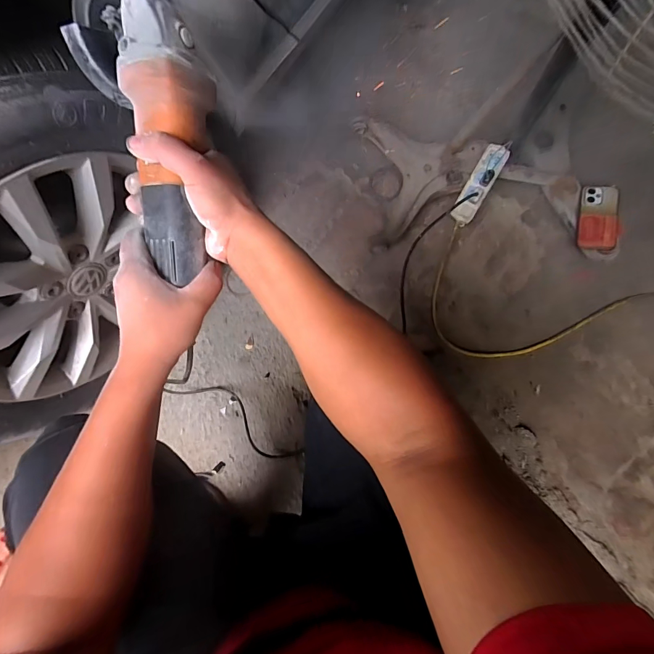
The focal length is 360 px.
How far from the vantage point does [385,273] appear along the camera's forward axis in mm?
894

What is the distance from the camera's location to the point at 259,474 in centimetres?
83.5

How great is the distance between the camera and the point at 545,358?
86.2 cm

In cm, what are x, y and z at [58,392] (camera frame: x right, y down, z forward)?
(-46.5, 11.3, 62.8)

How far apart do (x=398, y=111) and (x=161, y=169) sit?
0.796 meters

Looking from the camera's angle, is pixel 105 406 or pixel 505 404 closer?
pixel 105 406

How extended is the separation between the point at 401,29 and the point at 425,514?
1101 mm

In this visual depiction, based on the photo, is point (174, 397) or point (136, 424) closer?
point (136, 424)

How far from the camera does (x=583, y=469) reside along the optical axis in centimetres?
82.5

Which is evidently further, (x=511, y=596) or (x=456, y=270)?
(x=456, y=270)

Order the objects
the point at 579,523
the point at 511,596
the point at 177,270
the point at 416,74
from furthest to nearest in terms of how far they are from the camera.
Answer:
1. the point at 416,74
2. the point at 579,523
3. the point at 177,270
4. the point at 511,596

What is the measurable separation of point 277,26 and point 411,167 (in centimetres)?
41.5

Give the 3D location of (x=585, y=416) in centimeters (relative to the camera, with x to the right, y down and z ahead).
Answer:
(60.2, 20.7, 84.3)

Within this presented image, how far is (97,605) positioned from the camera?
29.1 centimetres

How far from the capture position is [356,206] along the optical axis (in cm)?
92.6

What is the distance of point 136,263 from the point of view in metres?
0.337

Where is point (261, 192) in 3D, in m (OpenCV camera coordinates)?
(-0.165, -0.336, 0.907)

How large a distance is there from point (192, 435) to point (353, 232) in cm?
63.0

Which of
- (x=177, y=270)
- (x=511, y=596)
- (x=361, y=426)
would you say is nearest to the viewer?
(x=511, y=596)

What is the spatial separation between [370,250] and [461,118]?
42.2cm

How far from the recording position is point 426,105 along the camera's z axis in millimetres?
965

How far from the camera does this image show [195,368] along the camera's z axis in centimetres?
87.7

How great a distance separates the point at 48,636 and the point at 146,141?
39.7 cm
